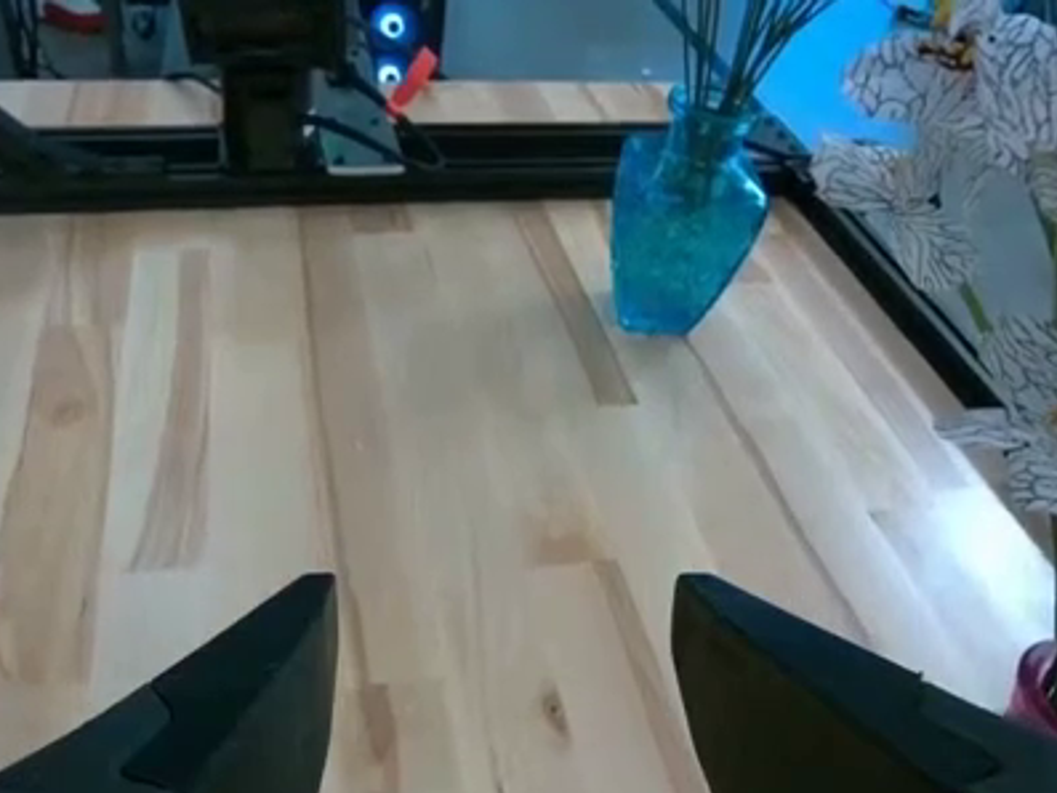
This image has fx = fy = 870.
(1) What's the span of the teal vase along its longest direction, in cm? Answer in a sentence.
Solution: It comes to about 11.9 cm.
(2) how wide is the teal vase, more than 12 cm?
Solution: Nope
